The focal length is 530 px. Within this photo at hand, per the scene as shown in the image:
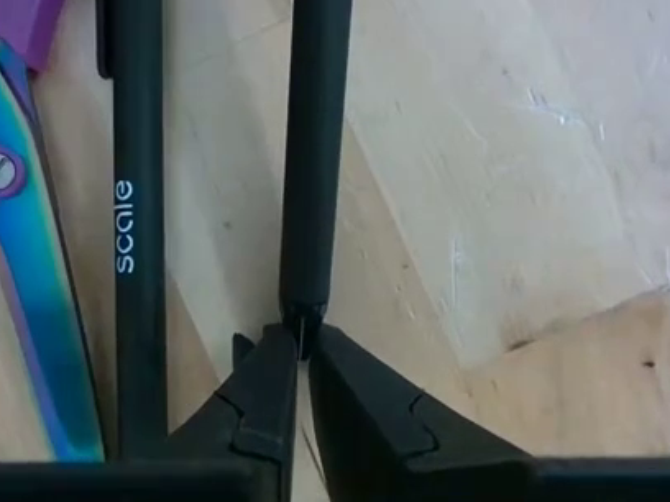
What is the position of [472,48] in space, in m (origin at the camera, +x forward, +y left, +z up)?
(0.088, -0.021, 0.032)

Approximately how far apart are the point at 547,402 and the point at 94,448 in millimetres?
76

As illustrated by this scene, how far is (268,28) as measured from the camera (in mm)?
85

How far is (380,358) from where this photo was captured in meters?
0.088

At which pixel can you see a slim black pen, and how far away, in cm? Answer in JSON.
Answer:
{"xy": [133, 217], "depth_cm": 8.3}

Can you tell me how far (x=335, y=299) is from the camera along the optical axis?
88mm

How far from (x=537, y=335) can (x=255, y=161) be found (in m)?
0.054

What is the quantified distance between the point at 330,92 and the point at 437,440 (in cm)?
5.2

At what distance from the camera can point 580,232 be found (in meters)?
0.091

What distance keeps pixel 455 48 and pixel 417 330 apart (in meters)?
0.045

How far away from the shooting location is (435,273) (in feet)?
0.291

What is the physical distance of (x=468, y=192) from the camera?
0.291ft

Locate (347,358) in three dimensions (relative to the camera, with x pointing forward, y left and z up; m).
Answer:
(0.086, -0.002, -0.017)

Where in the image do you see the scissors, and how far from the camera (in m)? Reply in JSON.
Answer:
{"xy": [9, 184], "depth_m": 0.081}

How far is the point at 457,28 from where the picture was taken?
8.8 centimetres

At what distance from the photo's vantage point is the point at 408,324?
0.089 m
